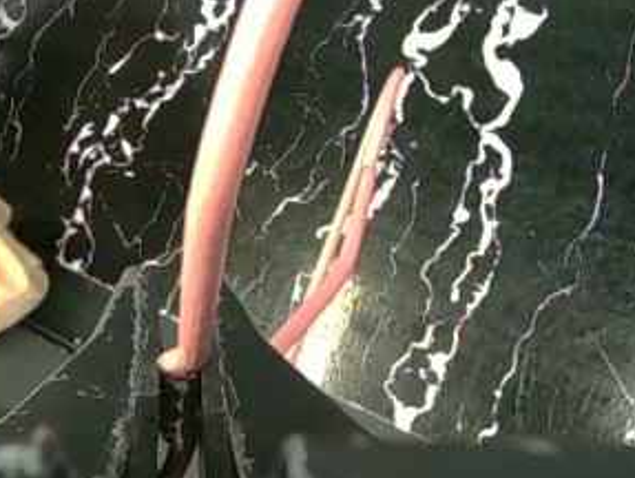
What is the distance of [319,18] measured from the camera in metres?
0.467

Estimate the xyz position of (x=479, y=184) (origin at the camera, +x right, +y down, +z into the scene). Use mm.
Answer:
(74, -26, 419)

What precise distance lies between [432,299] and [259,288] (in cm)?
8.8

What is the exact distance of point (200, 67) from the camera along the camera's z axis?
488mm

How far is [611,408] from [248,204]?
19.5 cm

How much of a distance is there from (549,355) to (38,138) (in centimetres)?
31.9

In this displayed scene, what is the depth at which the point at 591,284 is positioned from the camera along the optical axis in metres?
0.393

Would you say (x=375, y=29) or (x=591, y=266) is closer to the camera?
(x=591, y=266)

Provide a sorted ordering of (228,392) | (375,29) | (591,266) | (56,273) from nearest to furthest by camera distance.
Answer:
(228,392), (591,266), (375,29), (56,273)

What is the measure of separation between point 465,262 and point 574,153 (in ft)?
0.224

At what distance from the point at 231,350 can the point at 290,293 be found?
33.0 cm

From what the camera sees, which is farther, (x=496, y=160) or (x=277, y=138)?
(x=277, y=138)

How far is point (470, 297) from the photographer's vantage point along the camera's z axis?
0.410 m

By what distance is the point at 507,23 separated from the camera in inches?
16.92

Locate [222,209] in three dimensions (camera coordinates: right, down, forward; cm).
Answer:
(-1.2, -0.4, 10.3)

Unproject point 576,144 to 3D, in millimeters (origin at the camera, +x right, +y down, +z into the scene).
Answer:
(115, -43, 408)

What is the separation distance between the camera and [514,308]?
0.403 m

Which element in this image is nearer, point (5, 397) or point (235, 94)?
point (235, 94)

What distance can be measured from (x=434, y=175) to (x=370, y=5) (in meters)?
0.101

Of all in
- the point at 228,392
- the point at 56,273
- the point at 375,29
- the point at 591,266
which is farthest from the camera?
the point at 56,273

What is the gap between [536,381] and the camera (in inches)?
15.48

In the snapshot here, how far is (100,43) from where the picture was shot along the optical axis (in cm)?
51.8

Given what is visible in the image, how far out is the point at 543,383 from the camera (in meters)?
0.392
